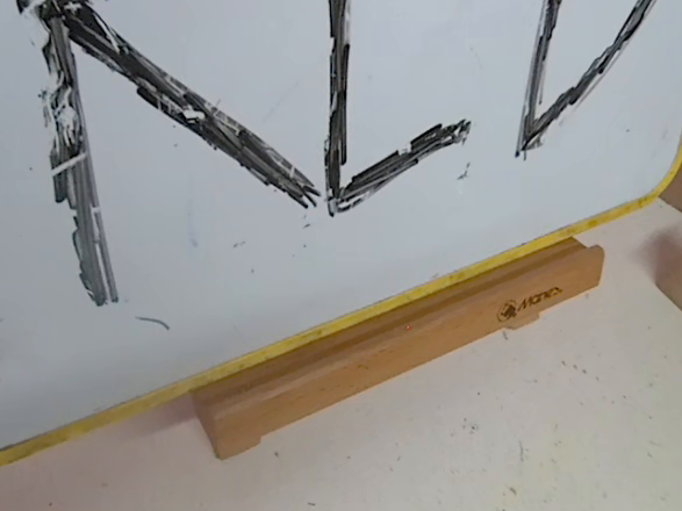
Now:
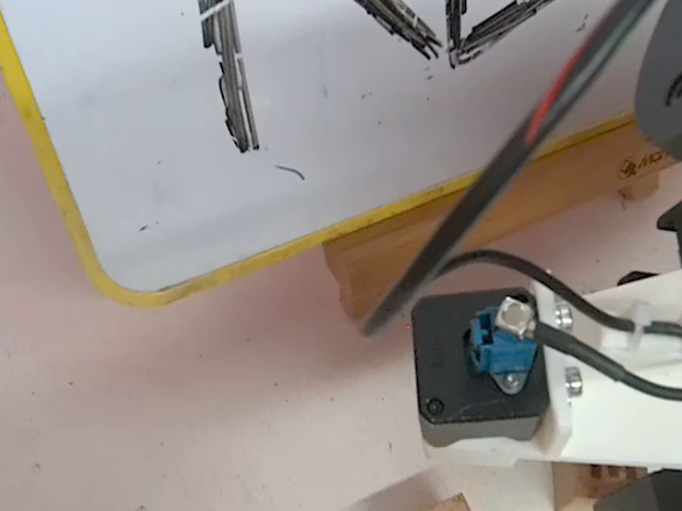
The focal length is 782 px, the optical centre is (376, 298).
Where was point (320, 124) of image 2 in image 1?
[187, 275]
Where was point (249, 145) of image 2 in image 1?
[106, 298]
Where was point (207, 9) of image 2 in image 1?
[60, 164]
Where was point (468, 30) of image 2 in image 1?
[348, 180]
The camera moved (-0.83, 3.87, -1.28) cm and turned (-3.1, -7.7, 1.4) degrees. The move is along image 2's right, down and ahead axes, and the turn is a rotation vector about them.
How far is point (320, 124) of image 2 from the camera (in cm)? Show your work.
Same point in image 1: (187, 275)
Lens distortion: small, but non-square pixels can throw off triangulation
Estimated depth ≈ 28.7 cm
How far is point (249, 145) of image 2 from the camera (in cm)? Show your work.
Same point in image 1: (106, 298)
Lens distortion: small, but non-square pixels can throw off triangulation
Estimated depth ≈ 27.8 cm
